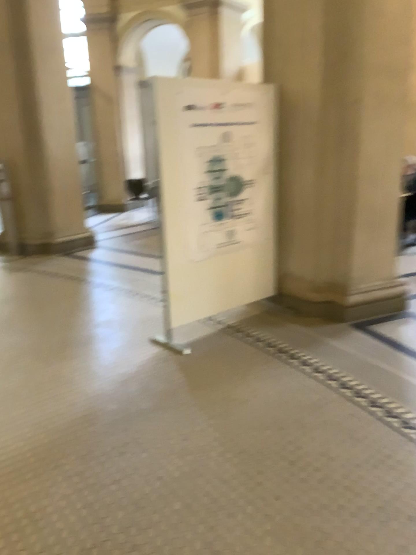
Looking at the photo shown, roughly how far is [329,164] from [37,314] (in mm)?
2959

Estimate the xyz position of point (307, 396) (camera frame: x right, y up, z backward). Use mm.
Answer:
(601, -734, -2824)

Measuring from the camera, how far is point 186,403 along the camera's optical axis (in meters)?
2.78

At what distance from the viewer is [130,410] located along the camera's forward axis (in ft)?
8.96

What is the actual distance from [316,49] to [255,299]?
208 cm

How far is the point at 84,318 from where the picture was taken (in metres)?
4.20

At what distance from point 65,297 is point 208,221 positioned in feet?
6.60

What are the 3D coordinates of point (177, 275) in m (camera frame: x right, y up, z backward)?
(-0.23, 0.00, -3.48)

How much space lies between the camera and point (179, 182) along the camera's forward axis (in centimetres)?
339

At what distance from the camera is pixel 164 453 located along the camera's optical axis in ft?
7.70

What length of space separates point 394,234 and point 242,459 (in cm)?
264

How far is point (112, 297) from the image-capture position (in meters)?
4.76

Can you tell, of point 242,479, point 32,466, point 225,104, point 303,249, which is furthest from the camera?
point 303,249

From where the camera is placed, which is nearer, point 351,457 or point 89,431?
point 351,457

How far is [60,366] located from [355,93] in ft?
9.90

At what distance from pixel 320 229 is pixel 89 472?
2694mm

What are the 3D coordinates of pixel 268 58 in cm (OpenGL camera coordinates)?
(52, 190, -406)

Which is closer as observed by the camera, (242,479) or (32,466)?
(242,479)

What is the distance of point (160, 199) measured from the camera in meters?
3.44

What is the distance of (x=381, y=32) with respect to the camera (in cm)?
346

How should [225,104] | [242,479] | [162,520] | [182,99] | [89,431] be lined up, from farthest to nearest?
[225,104] > [182,99] > [89,431] > [242,479] > [162,520]

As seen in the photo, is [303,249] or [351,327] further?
[303,249]

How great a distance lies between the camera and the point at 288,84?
3.95 metres
